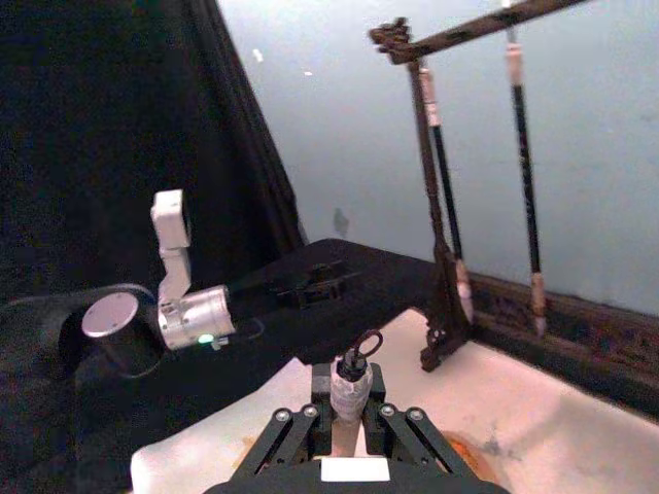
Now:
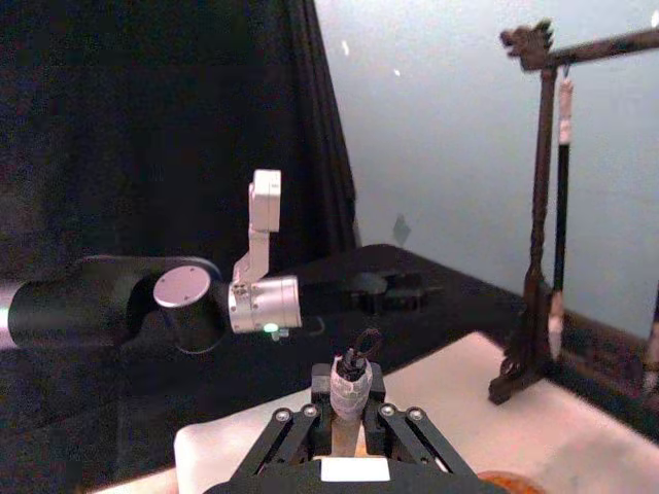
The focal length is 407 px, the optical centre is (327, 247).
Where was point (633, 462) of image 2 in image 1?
[541, 398]
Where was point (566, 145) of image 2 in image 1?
[437, 127]
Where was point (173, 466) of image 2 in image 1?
[130, 489]
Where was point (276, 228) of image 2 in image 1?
[187, 244]
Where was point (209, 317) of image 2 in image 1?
[144, 339]
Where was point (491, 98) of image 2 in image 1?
[392, 88]
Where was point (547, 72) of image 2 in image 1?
[412, 63]
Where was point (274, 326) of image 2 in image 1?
[209, 336]
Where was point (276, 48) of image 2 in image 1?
[191, 65]
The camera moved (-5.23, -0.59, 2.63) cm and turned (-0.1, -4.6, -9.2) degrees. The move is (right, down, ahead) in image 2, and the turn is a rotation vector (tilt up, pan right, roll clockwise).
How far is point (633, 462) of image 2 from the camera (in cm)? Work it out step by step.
Same point in image 1: (541, 398)
Lens distortion: small
Corrected for the turn = (541, 398) rotated by (0.1, 4.6, 9.2) degrees = (556, 440)
Shift in x = 556 - 633 = -77 px
Pixels from centre = 556 - 327 = 229 px
Depth = (focal length × move right - pixels from centre × move ahead) / shift = (407 × (-5.23) - 229 × 2.63) / (-77) = (-2128.61 - 602.27) / (-77) = -2730.88 / (-77) = 35.5 cm
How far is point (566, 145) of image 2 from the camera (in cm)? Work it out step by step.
Same point in image 1: (437, 127)
Lens distortion: small
Corrected for the turn = (437, 127) rotated by (0.1, 4.6, 9.2) degrees = (491, 145)
Shift in x = 491 - 566 = -75 px
Pixels from centre = 491 - 327 = 164 px
Depth = (focal length × move right - pixels from centre × move ahead) / shift = (407 × (-5.23) - 164 × 2.63) / (-75) = (-2128.61 - 431.32) / (-75) = -2559.93 / (-75) = 34.1 cm
